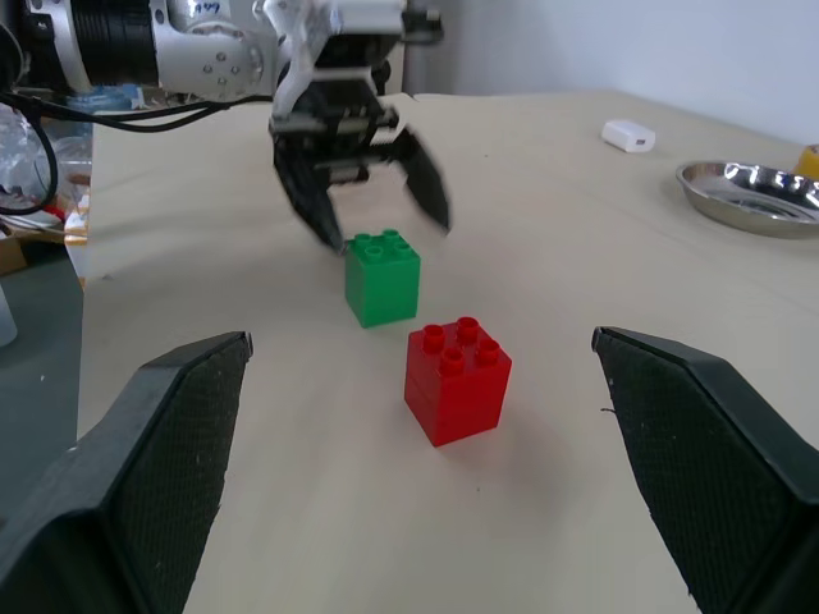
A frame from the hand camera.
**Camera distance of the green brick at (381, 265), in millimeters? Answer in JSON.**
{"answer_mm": 254}

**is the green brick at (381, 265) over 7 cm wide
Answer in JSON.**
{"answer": false}

